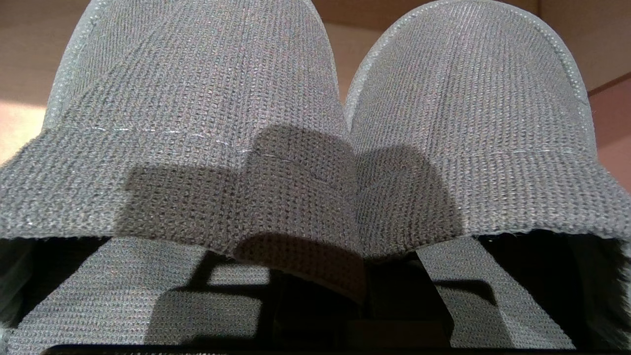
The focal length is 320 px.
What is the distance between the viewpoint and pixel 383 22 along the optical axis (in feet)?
2.23

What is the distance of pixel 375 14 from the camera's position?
687 millimetres

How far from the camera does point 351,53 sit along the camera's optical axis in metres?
0.67

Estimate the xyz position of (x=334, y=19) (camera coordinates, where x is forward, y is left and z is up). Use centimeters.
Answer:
(67.8, -3.5, 33.8)

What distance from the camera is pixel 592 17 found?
0.58 metres

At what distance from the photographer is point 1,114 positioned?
0.60 m

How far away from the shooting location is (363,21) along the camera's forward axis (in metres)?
0.68

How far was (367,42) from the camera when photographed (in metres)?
0.68

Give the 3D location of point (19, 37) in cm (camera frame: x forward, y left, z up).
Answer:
(62.4, 59.0, 27.6)

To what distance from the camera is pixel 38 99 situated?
0.61 meters

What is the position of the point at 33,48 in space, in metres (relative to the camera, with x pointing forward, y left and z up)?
(0.622, 0.563, 0.256)

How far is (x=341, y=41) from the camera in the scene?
0.67 m
